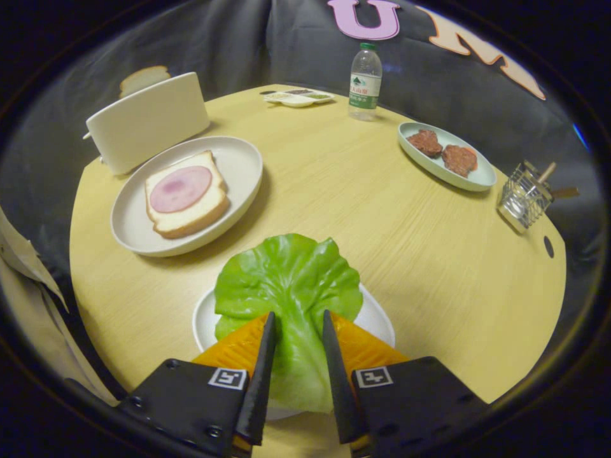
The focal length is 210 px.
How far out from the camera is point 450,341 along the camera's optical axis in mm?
134

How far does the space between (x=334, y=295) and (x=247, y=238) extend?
0.355 feet

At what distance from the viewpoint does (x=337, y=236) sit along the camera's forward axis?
0.206 meters

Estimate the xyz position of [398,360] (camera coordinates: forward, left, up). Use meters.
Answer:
(0.073, -0.045, -0.072)

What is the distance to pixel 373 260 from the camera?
0.190m

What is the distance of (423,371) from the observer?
0.181 feet

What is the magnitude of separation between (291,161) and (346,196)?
102 mm

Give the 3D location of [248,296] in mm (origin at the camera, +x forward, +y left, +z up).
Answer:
(143, 42, -57)

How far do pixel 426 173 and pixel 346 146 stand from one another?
0.448ft

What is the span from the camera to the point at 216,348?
85 mm

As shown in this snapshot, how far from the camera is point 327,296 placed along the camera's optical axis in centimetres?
14.4

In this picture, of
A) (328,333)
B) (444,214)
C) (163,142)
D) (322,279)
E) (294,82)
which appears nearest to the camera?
(328,333)

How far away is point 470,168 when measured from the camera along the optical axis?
0.884 ft

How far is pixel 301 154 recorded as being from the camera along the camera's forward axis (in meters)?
0.291

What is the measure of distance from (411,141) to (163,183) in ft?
1.274

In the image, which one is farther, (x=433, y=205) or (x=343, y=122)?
(x=343, y=122)

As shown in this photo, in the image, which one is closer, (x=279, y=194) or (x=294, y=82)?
(x=279, y=194)

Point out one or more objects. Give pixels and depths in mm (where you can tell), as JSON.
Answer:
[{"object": "light-green oval plate", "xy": [480, 181]}, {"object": "small flat dish", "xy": [298, 97], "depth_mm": 436}, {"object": "round grey plate", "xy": [244, 158], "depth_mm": 251}, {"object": "green lettuce leaf", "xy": [288, 279], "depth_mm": 146}, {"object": "white toaster", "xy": [149, 121], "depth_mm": 227}, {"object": "wire basket", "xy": [524, 197]}]
